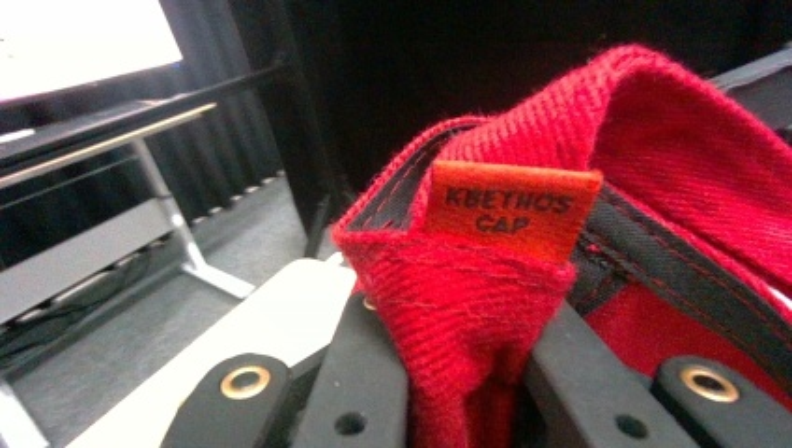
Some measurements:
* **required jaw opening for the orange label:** 1.3 cm
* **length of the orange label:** 2.4 cm
